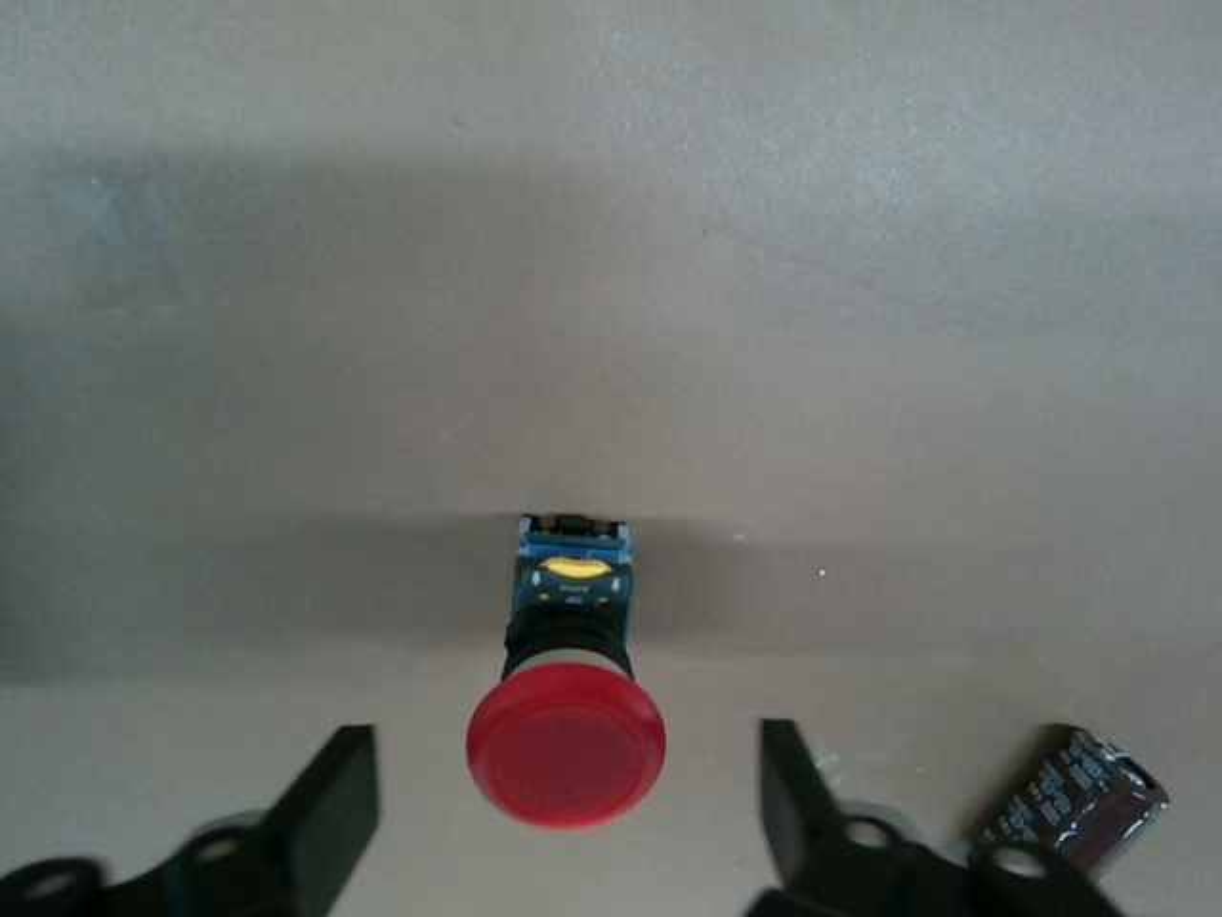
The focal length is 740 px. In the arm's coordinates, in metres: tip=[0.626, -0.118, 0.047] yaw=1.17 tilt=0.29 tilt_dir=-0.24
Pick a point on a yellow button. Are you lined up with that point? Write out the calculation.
Yellow button: at (575, 568)
Where the gripper would land: (570, 746)
Error right in the picture ≈ 0.003 m
Error up in the picture ≈ 0.035 m
Picture right, in the arm's axes = (cos(yaw), sin(yaw)) = (cos(1.17), sin(1.17)) = (0.390, 0.921)
Picture up, in the arm's axes = (-sin(yaw), cos(yaw)) = (-0.921, 0.390)
Move = error right * picture right + error up * picture up = 0.003 * (0.390, 0.921) + 0.035 * (-0.921, 0.390) = (-0.031, 0.016) m
Target = tip + move = (0.626, -0.118) + (-0.031, 0.016) = (0.595, -0.102) m
Length of the move = sqrt((-0.031)^2 + 0.016^2) = 0.035 m
Lined up (within 0.02 m)? 0.035 >= 0.02, so no
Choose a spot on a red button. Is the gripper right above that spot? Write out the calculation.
Red button: at (566, 740)
Where the gripper would land: (570, 746)
Error right in the picture ≈ 0.001 m
Error up in the picture ≈ 0.021 m
Picture right, in the arm's axes = (cos(yaw), sin(yaw)) = (cos(1.17), sin(1.17)) = (0.390, 0.921)
Picture up, in the arm's axes = (-sin(yaw), cos(yaw)) = (-0.921, 0.390)
Move = error right * picture right + error up * picture up = 0.001 * (0.390, 0.921) + 0.021 * (-0.921, 0.390) = (-0.019, 0.009) m
Target = tip + move = (0.626, -0.118) + (-0.019, 0.009) = (0.607, -0.109) m
Length of the move = sqrt((-0.019)^2 + 0.009^2) = 0.021 m
Lined up (within 0.02 m)? 0.021 >= 0.02, so no
